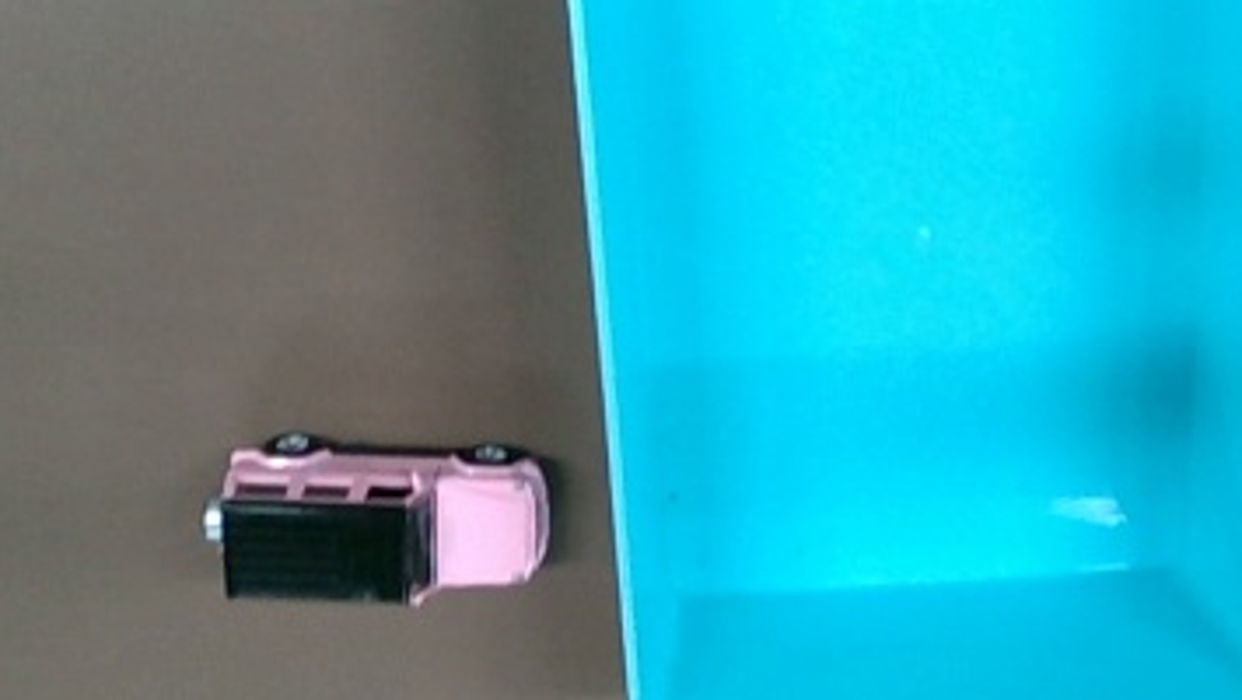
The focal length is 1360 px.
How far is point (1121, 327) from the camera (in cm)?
51.6
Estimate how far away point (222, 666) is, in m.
0.56
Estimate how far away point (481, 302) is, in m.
0.51
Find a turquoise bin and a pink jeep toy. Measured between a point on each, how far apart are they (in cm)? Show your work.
Turquoise bin: at (970, 78), depth ≈ 48.9 cm
Pink jeep toy: at (320, 519), depth ≈ 47.5 cm
Gap across the image ≈ 28.0 cm
Depth gap = 48.9 - 47.5 = 1.4 cm
Straight-line distance = sqrt(gap across the image^2 + depth gap^2) = sqrt(28.0^2 + 1.4^2) = 28.0 cm
